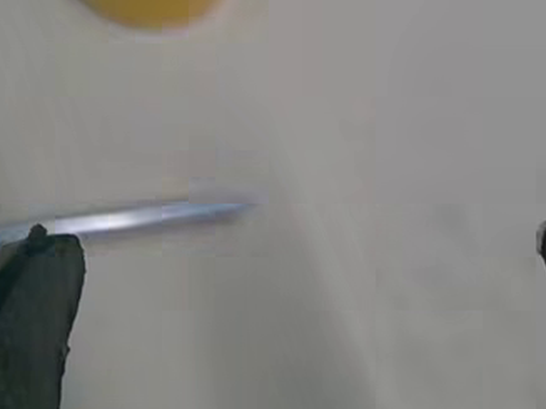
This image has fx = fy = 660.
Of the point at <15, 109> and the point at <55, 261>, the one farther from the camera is the point at <15, 109>.
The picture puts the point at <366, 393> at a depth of 13.8 centimeters.
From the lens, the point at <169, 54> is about 15.8 centimeters away.
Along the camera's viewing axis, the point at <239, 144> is 15.3 centimeters out.
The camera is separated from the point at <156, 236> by 13.9 centimeters.
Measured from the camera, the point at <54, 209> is 13.6 centimeters away.
